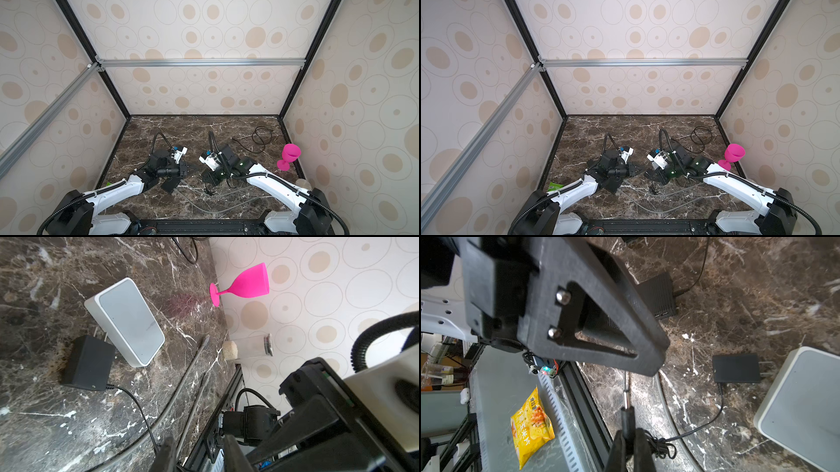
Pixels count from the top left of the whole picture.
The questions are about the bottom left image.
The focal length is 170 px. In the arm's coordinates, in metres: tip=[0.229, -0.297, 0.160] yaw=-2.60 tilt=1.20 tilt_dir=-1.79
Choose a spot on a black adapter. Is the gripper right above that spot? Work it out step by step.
Black adapter: pixel (87, 363)
Where the gripper would land: (59, 427)
Offset right in the image ~ 0.003 m
Offset up in the image ~ 0.057 m
Image right, in the arm's axes = (cos(yaw), sin(yaw)) = (cos(-2.60), sin(-2.60)) = (-0.857, -0.516)
Image up, in the arm's axes = (-sin(yaw), cos(yaw)) = (0.516, -0.857)
Move = offset right * image right + offset up * image up = 0.003 * (-0.857, -0.516) + 0.057 * (0.516, -0.857) = (0.027, -0.050) m
Target = tip + move = (0.229, -0.297) + (0.027, -0.050) = (0.256, -0.347) m
Length of the move = sqrt(0.027**2 + (-0.050)**2) = 0.057 m
Lined up (within 0.02 m)? 0.057 >= 0.02, so no
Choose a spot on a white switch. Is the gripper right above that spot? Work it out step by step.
White switch: pixel (127, 321)
Where the gripper would land: (59, 427)
Offset right in the image ~ 0.043 m
Offset up in the image ~ 0.116 m
Image right, in the arm's axes = (cos(yaw), sin(yaw)) = (cos(-2.60), sin(-2.60)) = (-0.857, -0.516)
Image up, in the arm's axes = (-sin(yaw), cos(yaw)) = (0.516, -0.857)
Move = offset right * image right + offset up * image up = 0.043 * (-0.857, -0.516) + 0.116 * (0.516, -0.857) = (0.023, -0.122) m
Target = tip + move = (0.229, -0.297) + (0.023, -0.122) = (0.252, -0.419) m
Length of the move = sqrt(0.023**2 + (-0.122)**2) = 0.124 m
Lined up (within 0.02 m)? 0.124 >= 0.02, so no
